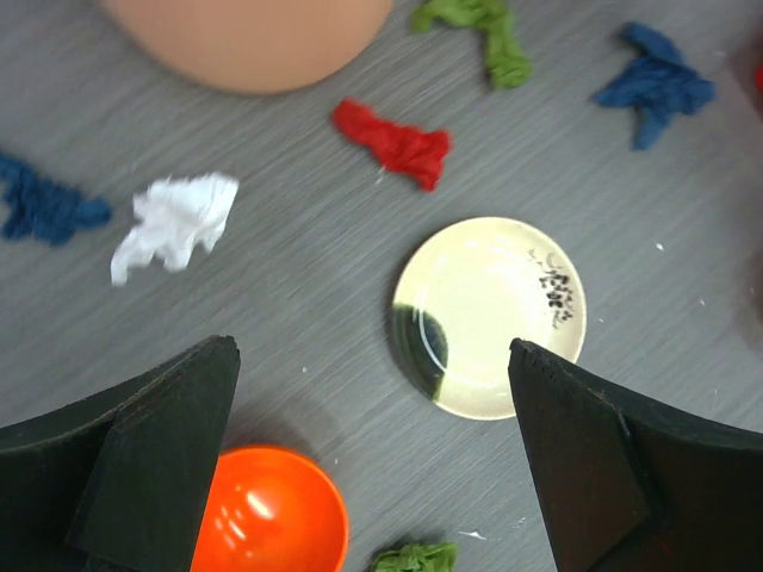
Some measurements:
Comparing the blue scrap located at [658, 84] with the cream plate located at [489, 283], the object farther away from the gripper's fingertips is the blue scrap.
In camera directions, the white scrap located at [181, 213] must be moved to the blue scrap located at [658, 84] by 36 cm to the right, 11 cm up and 5 cm forward.
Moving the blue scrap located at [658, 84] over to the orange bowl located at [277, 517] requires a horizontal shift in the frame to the left.
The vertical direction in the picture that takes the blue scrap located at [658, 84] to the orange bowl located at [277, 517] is down.
